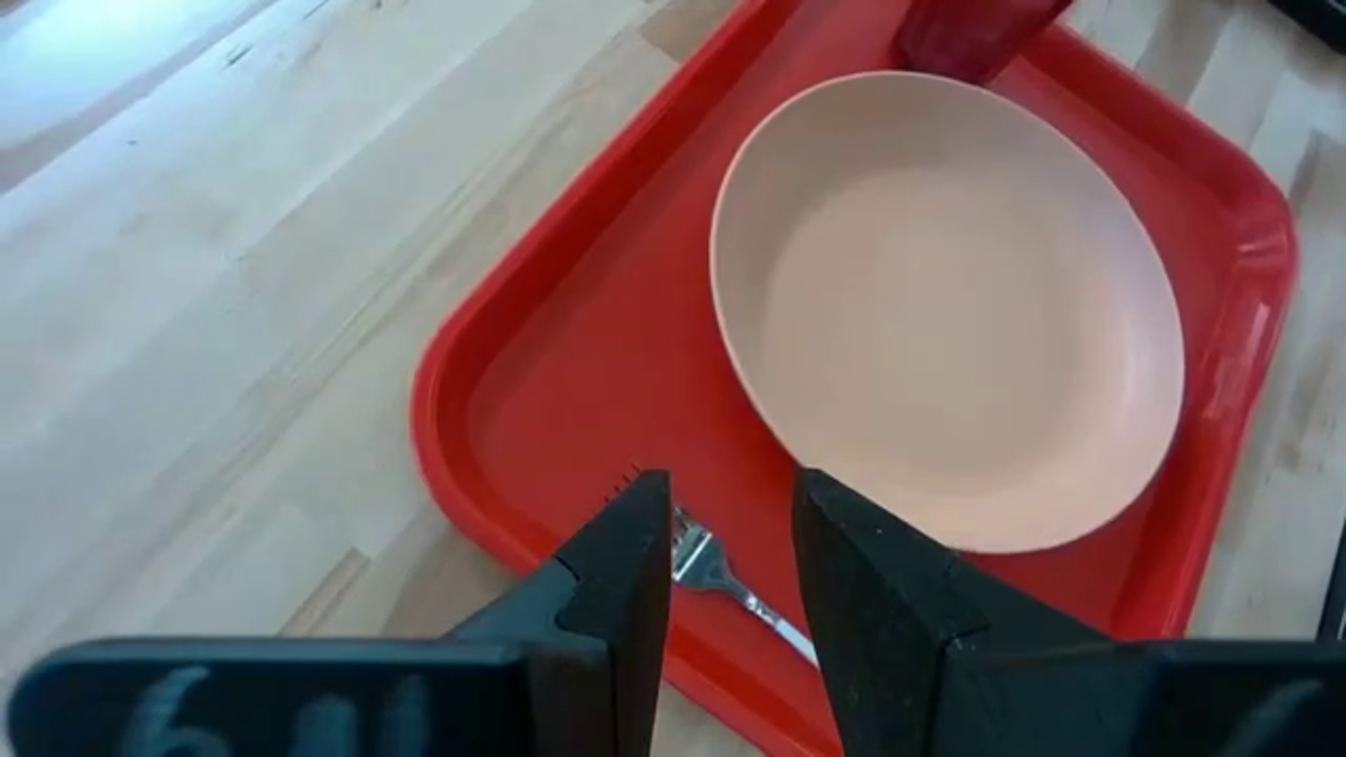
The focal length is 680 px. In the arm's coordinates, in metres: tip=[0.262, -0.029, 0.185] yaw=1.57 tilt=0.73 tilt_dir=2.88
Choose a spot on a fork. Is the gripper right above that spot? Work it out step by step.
Fork: pixel (703, 575)
Spot straight below the gripper: (603, 584)
Gap right in the picture: about 0.043 m
Gap up in the picture: about 0.004 m
Picture right, in the arm's axes = (cos(yaw), sin(yaw)) = (cos(1.57), sin(1.57)) = (0.001, 1.000)
Picture up, in the arm's axes = (-sin(yaw), cos(yaw)) = (-1.000, 0.001)
Move = gap right * picture right + gap up * picture up = 0.043 * (0.001, 1.000) + 0.004 * (-1.000, 0.001) = (-0.004, 0.043) m
New position = tip + move = (0.262, -0.029) + (-0.004, 0.043) = (0.258, 0.014) m
Distance to move = sqrt((-0.004)^2 + 0.043^2) = 0.043 m
Lined up (within 0.02 m)? 0.043 >= 0.02, so no
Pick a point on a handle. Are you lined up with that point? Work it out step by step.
Handle: pixel (960, 34)
Spot straight below the gripper: (603, 584)
Gap right in the picture: about 0.182 m
Gap up in the picture: about 0.290 m
Picture right, in the arm's axes = (cos(yaw), sin(yaw)) = (cos(1.57), sin(1.57)) = (0.001, 1.000)
Picture up, in the arm's axes = (-sin(yaw), cos(yaw)) = (-1.000, 0.001)
Move = gap right * picture right + gap up * picture up = 0.182 * (0.001, 1.000) + 0.290 * (-1.000, 0.001) = (-0.290, 0.182) m
New position = tip + move = (0.262, -0.029) + (-0.290, 0.182) = (-0.028, 0.153) m
Distance to move = sqrt((-0.290)^2 + 0.182^2) = 0.342 m
Lined up (within 0.02 m)? 0.342 >= 0.02, so no
